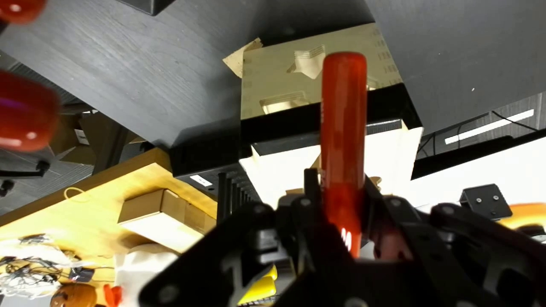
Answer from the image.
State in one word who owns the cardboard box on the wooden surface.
Unknown; the photo can't tell.
Depth to the spot at pixel column 59, row 64, please. (in cm)
34.3 centimeters
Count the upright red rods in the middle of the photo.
There is one upright red rod in the middle.
Compute the depth of the spot at pixel column 380, row 84 in camera coordinates. (in cm)
25.7 centimeters
Which is the closer of the two, the spot at column 343, row 127 or the spot at pixel column 108, row 41?
the spot at column 343, row 127
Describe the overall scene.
A cluttered workspace is seen from a tilted angle, with a dark gray surface across the top and a light wooden surface at the lower left. Glossy red objects and black mechanical parts are close to the camera, while cardboard boxes and a tangle of cables are visible around them.
which is nearer, the spot at pixel column 111, row 18 or the spot at pixel column 118, row 227
the spot at pixel column 111, row 18
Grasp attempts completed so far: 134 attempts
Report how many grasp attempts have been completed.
134 attempts
